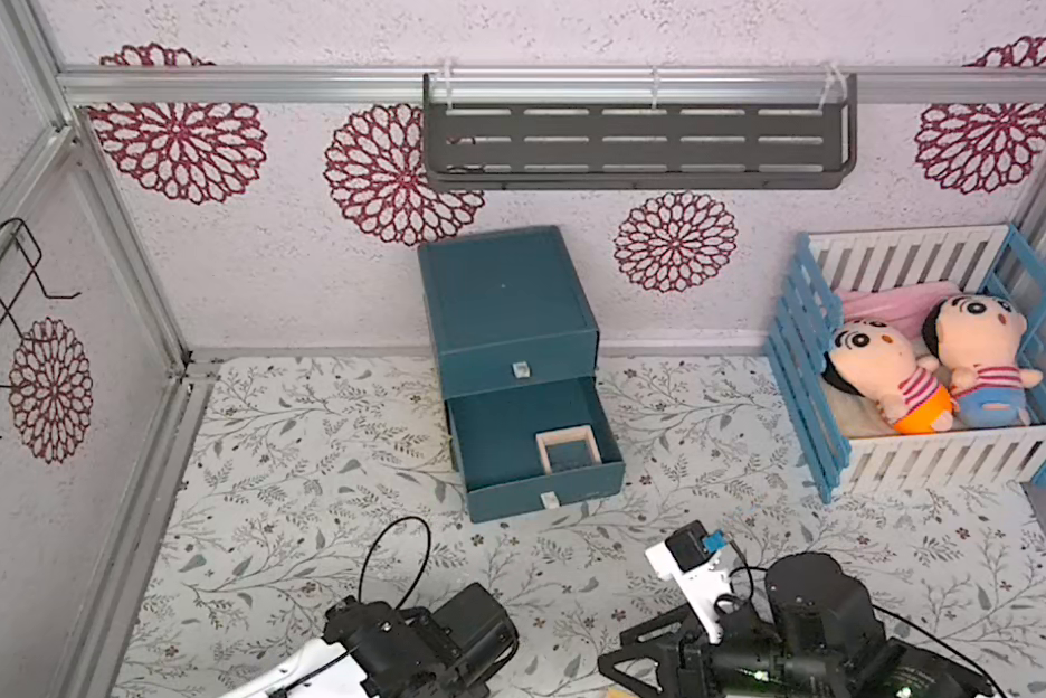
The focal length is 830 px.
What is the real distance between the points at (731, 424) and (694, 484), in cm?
12.1
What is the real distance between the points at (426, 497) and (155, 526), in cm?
35.0
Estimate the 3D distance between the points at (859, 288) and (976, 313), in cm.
16.9
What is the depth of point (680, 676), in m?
0.651
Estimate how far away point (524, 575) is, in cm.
100.4
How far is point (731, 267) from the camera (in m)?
1.193
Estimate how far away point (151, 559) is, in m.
1.030
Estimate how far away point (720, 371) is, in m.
1.228
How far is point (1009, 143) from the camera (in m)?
1.046
